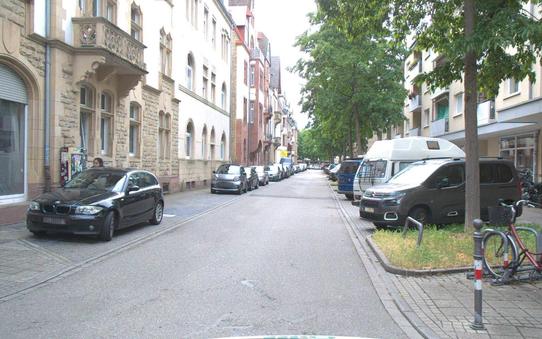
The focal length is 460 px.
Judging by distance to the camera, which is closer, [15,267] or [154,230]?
[15,267]

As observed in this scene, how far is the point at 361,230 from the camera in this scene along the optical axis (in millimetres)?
12045

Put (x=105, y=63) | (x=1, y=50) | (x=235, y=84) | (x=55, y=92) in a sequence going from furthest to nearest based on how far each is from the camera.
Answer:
(x=235, y=84) > (x=105, y=63) > (x=55, y=92) > (x=1, y=50)

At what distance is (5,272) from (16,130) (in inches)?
254

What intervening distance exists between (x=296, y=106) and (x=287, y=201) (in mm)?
10537

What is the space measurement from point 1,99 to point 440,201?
1087 cm

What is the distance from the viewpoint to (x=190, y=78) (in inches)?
1058

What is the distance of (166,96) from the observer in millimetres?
21585

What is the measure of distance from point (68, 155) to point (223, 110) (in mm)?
23745

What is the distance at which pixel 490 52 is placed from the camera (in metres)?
9.54

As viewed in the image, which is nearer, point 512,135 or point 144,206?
point 144,206

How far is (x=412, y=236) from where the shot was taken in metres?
8.47

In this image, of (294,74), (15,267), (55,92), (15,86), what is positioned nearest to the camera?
(15,267)

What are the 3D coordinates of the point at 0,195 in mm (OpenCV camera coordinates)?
(-7558, 738, 12524)

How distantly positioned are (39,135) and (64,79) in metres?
1.67

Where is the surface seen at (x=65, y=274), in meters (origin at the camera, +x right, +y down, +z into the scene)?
(-3.17, 1.54, 6.88)

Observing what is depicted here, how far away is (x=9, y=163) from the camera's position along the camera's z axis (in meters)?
12.4

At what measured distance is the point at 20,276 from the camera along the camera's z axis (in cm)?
664

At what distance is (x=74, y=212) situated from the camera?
9.07 m

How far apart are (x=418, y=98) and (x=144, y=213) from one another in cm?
3368

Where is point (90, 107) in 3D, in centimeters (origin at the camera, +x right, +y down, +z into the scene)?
(-583, -179, 1439)

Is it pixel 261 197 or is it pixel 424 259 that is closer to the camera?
pixel 424 259

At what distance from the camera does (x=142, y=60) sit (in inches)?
629
